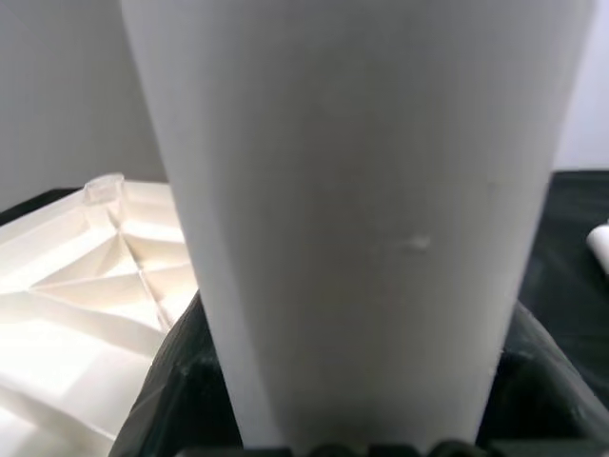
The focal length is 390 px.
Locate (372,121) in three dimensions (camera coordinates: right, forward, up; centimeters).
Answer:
(0.7, 3.9, 1.0)

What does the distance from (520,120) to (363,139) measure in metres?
0.020

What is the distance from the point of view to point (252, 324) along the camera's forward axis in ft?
0.179

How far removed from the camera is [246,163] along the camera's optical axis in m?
0.044

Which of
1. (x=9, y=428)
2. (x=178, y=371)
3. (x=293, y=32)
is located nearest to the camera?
(x=293, y=32)

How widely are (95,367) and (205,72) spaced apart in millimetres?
212

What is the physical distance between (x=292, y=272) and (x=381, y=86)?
0.079ft

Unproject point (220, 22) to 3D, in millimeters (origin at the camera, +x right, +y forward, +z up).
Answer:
(-8, 37, 20)

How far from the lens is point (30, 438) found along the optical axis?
0.172 meters

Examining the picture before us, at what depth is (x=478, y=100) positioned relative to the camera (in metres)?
0.040

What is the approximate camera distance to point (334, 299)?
0.159 feet

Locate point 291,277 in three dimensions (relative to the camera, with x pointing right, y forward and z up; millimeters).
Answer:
(-2, 48, -7)

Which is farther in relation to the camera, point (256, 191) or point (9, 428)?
point (9, 428)

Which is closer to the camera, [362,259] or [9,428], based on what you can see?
[362,259]

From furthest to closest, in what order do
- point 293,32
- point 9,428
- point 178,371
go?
point 9,428 > point 178,371 > point 293,32

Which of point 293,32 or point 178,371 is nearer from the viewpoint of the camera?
point 293,32

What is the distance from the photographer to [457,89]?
0.039 m

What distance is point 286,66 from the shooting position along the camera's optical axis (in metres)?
0.037

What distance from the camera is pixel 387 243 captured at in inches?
1.76

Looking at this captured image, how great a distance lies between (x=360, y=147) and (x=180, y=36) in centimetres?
2.3

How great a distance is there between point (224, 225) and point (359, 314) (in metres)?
0.021

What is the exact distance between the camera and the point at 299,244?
0.151 ft
